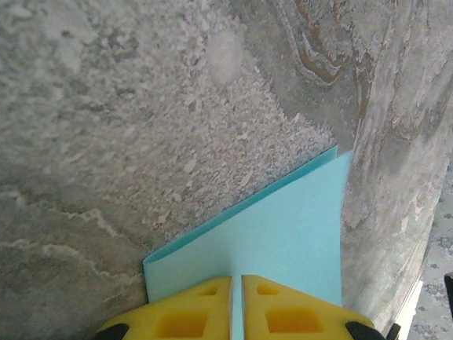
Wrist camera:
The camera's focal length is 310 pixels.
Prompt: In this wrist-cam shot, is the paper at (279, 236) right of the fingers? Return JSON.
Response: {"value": true}

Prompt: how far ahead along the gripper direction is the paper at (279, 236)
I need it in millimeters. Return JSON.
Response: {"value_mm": 25}

